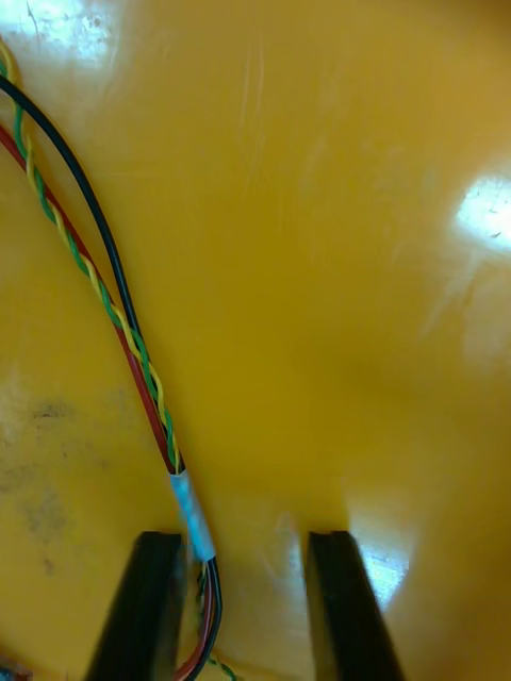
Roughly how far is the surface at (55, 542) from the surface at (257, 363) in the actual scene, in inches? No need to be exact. 3 inches
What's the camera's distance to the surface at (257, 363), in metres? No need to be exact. 0.09 metres
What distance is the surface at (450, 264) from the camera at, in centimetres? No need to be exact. 8 centimetres
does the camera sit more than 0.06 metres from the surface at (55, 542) yes
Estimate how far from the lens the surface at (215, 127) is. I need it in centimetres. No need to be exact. 7 centimetres
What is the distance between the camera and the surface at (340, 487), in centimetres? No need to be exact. 9 centimetres
